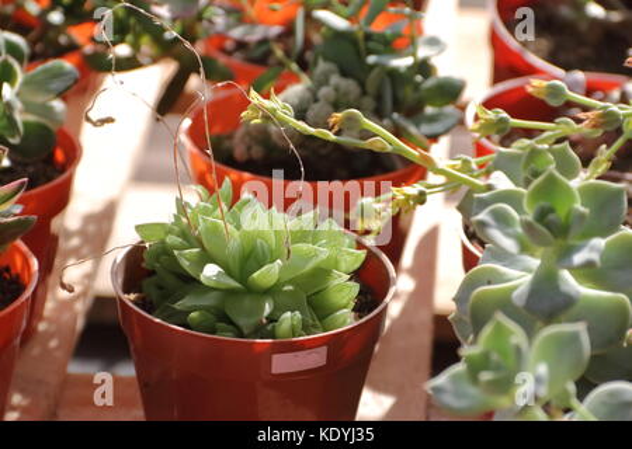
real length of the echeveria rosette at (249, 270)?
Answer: About 3.2 inches.
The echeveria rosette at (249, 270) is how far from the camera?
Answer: Maybe 26.7 inches.
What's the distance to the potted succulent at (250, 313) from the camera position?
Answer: That's 26.2 inches.
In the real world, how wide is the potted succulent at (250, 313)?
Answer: Close to 3.9 inches.
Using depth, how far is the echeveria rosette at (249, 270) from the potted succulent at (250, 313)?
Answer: Looks like 0.8 inches.
